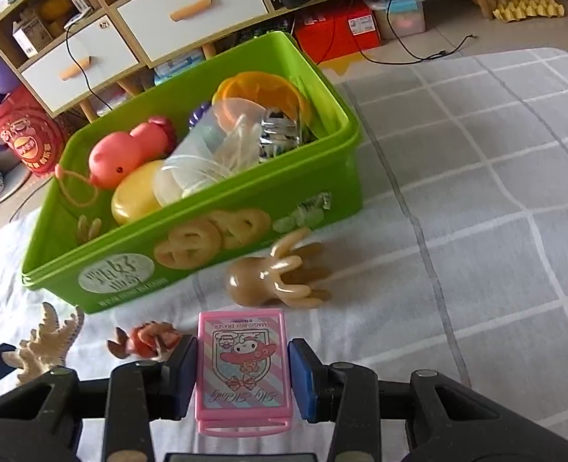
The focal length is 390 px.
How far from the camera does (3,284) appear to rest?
347mm

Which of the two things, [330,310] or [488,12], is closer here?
[330,310]

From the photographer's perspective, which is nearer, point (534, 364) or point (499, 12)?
point (534, 364)

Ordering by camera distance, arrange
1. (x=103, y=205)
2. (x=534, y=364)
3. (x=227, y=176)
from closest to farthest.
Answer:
1. (x=534, y=364)
2. (x=227, y=176)
3. (x=103, y=205)

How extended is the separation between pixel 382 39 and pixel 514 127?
87.0cm

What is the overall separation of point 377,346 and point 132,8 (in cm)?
101.5

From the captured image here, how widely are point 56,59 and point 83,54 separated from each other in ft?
0.287

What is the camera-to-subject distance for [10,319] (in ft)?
1.002

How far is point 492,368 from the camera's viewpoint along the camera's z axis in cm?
15.9

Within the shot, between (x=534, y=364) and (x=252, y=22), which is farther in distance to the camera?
(x=252, y=22)

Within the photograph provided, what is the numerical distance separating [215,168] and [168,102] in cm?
17.8

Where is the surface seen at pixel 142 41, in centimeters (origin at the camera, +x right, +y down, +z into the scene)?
(-37.2, -52.8, 91.8)

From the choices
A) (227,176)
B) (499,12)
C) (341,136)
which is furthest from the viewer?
(499,12)

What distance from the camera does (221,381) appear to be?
0.399 feet

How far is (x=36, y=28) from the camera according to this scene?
866mm

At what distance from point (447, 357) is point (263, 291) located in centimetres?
10.4

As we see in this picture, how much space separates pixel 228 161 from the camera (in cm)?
24.7

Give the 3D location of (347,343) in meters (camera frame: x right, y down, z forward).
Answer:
(0.034, 0.057, 0.193)

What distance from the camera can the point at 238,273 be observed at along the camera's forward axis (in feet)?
0.704

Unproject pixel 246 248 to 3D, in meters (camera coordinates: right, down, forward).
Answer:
(-0.024, 0.011, 0.246)

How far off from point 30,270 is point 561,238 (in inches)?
13.72

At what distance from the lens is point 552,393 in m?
0.139

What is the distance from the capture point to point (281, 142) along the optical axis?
8.95 inches
